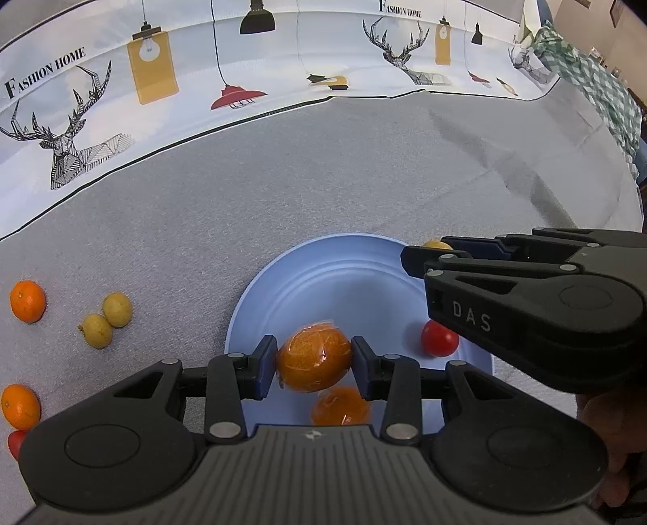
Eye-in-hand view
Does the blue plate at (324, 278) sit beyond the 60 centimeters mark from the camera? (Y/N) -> N
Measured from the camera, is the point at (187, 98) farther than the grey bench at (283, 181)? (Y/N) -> Y
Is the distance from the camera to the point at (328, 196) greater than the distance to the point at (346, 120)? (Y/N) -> N
